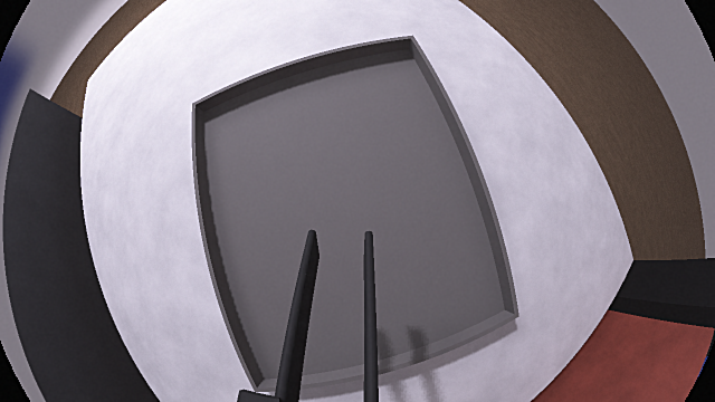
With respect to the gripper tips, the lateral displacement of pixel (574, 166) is 284 millimetres to the right.
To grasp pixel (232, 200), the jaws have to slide left.
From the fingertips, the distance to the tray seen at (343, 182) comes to 87 millimetres.
